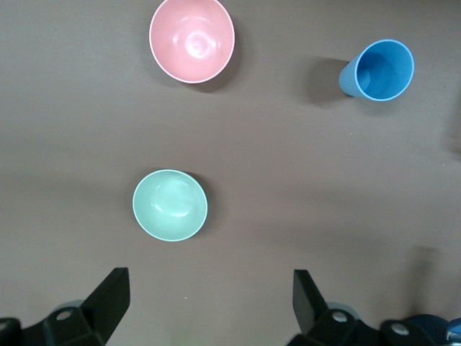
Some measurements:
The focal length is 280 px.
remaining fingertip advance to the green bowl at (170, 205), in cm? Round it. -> 38 centimetres
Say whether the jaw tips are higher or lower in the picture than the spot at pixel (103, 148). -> Lower
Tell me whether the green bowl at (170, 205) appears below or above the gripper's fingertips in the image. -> Above
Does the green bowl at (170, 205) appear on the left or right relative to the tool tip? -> Left
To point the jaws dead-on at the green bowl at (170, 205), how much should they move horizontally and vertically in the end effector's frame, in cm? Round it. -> Left by 11 centimetres; down by 5 centimetres
